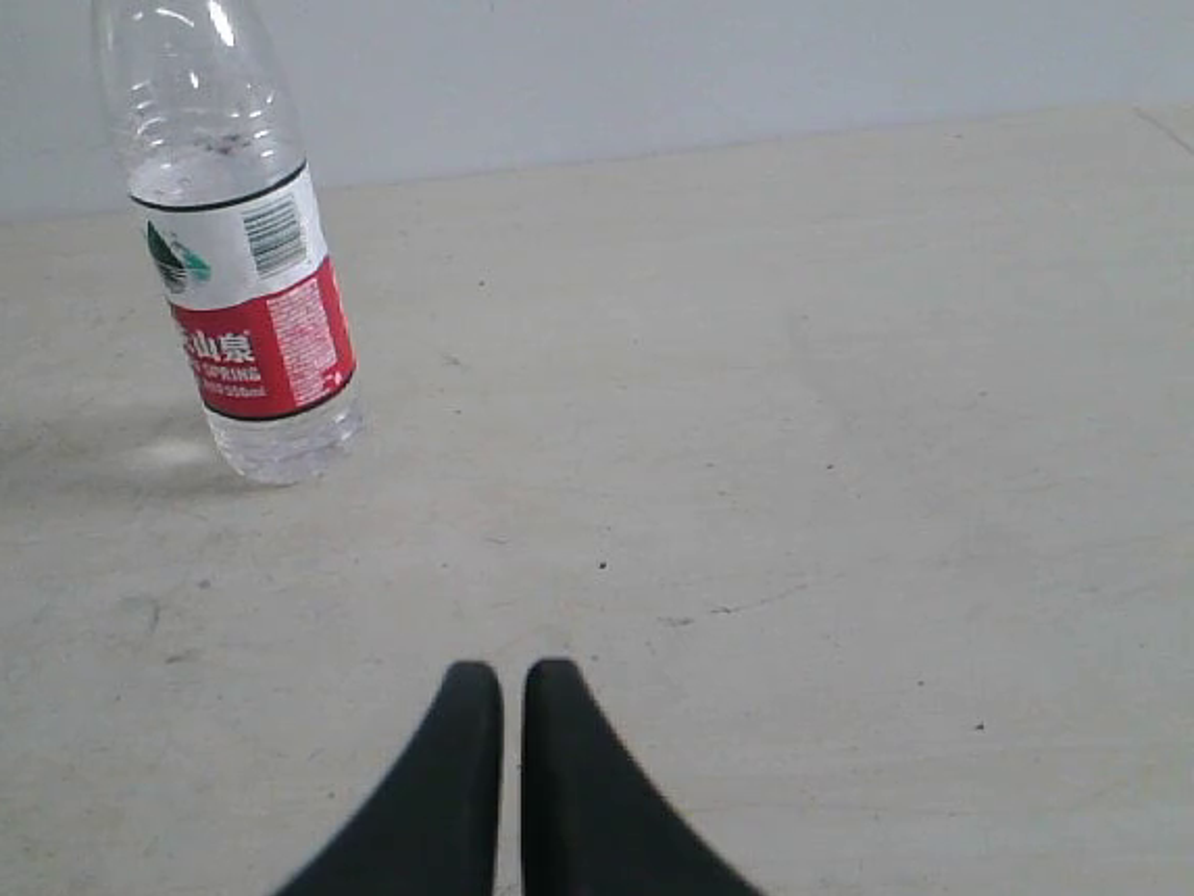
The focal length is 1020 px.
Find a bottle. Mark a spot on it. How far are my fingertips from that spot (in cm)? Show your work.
Where the fingertips would meet: at (519, 729), depth: about 12.0 cm
Bottle: at (205, 126), depth: about 34.9 cm
Ahead = object depth - fingertip depth = 34.9 - 12.0 = 22.9 cm
Right of the fingertips: about -10.7 cm
Down from the fingertips: about -14.4 cm
Total distance = sqrt(ahead^2 + right^2 + down^2) = sqrt(22.9^2 + (-10.7)^2 + (-14.4)^2) = 29.1 cm
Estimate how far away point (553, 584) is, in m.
0.362
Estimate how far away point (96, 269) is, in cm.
60.4
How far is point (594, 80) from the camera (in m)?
0.620
